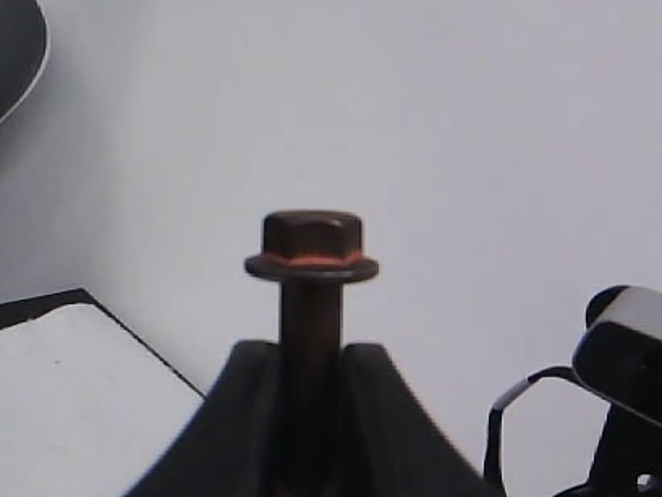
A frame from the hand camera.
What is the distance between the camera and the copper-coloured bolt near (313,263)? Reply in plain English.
Roughly 11 cm from the viewpoint.
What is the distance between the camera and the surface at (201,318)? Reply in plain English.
Roughly 83 cm from the viewpoint.
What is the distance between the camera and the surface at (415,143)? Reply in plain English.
Roughly 73 cm from the viewpoint.
